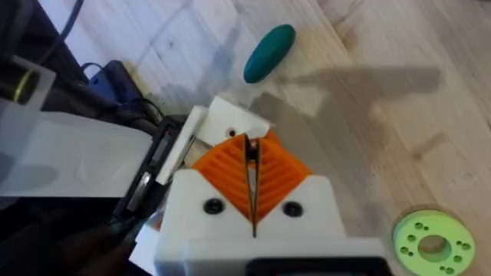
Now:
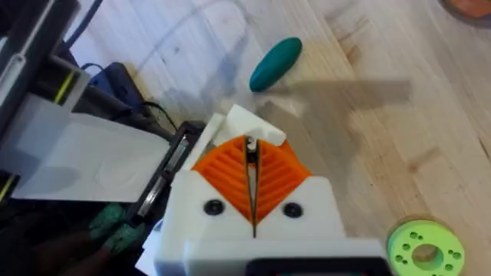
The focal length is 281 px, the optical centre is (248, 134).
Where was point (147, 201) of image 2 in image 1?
[135, 196]
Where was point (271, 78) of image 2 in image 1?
[264, 68]
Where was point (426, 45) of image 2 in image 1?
[426, 24]
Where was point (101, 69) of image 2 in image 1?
[100, 68]
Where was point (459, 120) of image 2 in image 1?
[465, 103]
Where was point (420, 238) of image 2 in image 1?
[426, 228]
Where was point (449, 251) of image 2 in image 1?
[458, 242]
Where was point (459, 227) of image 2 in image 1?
[469, 216]
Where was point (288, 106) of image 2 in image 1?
[285, 97]
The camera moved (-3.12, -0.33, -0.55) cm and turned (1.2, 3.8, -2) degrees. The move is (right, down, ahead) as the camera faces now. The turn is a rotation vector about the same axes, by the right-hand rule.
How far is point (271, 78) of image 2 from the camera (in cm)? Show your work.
Match in image 1: (264, 68)
Lens distortion: small
Without the rotation = (264, 68) rotated by (-1.2, -3.8, 2) degrees = (247, 75)
Parallax in x = 247 - 271 = -24 px
Pixels from centre = 247 - 248 = -1 px
Depth = (focal length * move right - pixels from centre * move ahead) / parallax = (281 * (-3.12) - (-1) * (-0.55)) / (-24) = (-876.72 - 0.55) / (-24) = -877.27 / (-24) = 36.6 cm
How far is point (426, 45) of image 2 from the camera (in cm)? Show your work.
Match in image 1: (426, 24)
Lens distortion: small
Without the rotation = (426, 24) rotated by (-1.2, -3.8, 2) degrees = (403, 40)
Parallax in x = 403 - 426 = -23 px
Pixels from centre = 403 - 248 = 155 px
Depth = (focal length * move right - pixels from centre * move ahead) / parallax = (281 * (-3.12) - 155 * (-0.55)) / (-23) = (-876.72 - (-85.25)) / (-23) = -791.47 / (-23) = 34.4 cm
